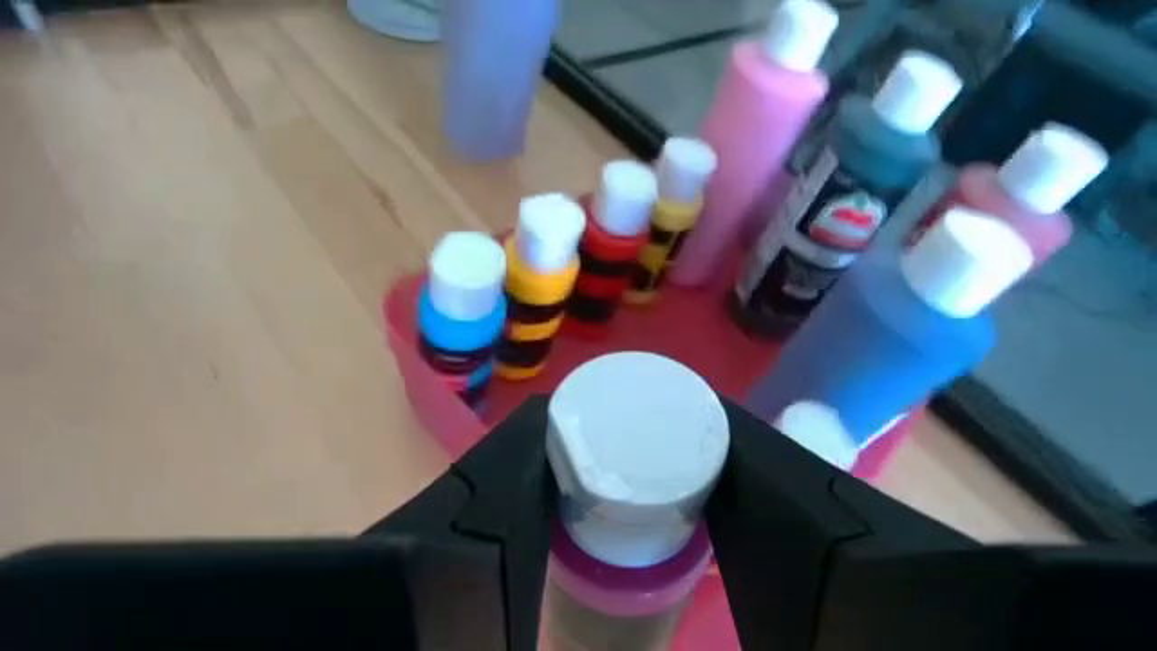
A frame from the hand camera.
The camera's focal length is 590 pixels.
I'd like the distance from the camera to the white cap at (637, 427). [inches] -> about 3.4 inches
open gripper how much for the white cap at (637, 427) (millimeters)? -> about 25 millimeters
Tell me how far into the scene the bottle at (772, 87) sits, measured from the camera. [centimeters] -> about 26.9 centimeters
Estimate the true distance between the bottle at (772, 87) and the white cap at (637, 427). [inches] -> about 9.2 inches
